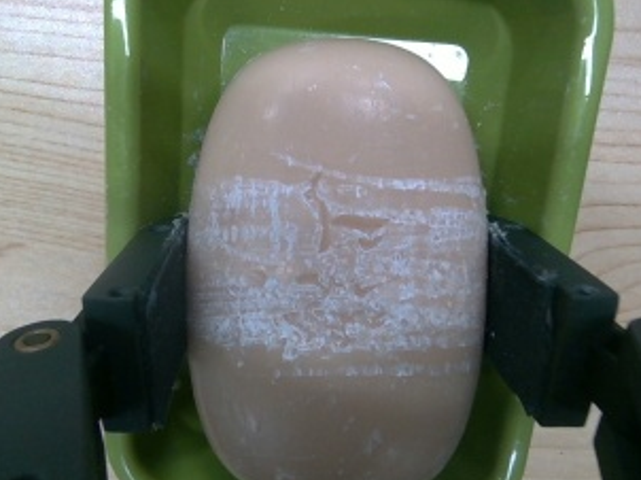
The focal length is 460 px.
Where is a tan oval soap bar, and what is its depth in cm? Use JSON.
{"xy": [338, 228], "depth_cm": 7.1}
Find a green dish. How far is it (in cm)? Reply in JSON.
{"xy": [185, 32], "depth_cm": 10.4}
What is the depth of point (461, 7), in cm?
10.7
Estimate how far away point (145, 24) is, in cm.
8.1
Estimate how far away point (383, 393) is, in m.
0.073
